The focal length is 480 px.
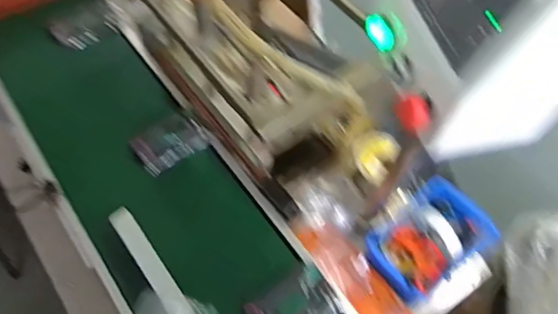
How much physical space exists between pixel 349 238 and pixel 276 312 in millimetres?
226

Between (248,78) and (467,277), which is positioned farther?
(467,277)

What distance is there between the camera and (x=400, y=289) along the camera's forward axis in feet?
2.578

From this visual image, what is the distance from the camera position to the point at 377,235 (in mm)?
836

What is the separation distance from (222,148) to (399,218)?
0.347 m

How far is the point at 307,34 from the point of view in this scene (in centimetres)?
170.8

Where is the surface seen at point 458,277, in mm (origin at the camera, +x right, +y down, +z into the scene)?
(320, 218, 878)

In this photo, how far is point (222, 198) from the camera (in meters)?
0.839

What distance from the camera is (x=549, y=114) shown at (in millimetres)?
475

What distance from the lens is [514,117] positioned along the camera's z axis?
47.4cm

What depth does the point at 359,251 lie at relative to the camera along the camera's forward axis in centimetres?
85.5

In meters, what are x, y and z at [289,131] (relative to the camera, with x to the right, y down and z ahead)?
(0.015, -0.036, 0.688)

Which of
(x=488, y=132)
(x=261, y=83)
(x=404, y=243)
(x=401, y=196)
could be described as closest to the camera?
(x=488, y=132)

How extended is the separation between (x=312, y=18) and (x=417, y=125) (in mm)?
1269

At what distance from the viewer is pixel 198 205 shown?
0.847 meters

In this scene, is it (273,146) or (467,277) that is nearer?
(273,146)

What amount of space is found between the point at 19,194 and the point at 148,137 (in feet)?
0.874

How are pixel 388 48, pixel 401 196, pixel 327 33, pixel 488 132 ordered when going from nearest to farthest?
pixel 488 132 → pixel 388 48 → pixel 401 196 → pixel 327 33

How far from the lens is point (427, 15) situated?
46.5cm

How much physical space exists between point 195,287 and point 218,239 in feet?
0.301

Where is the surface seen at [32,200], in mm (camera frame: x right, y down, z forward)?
(-459, 82, 848)

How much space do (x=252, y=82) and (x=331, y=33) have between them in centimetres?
111.0

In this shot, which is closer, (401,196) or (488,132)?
(488,132)
